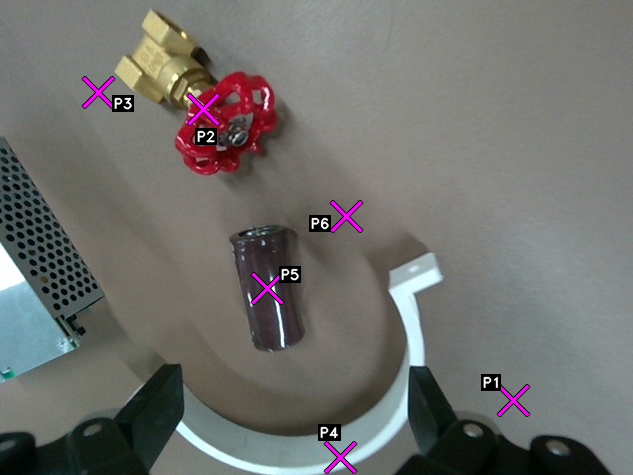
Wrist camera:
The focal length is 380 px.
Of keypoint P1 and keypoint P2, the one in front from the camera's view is keypoint P2.
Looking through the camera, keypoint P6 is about 8.0 inches away.
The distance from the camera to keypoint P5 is 7.6 inches.
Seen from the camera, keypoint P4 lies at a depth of 8.6 inches.
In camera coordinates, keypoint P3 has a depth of 8.0 inches.
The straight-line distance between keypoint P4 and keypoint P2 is 7.8 inches.
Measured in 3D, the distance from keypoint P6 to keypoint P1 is 5.8 inches.
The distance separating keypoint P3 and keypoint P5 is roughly 5.5 inches.
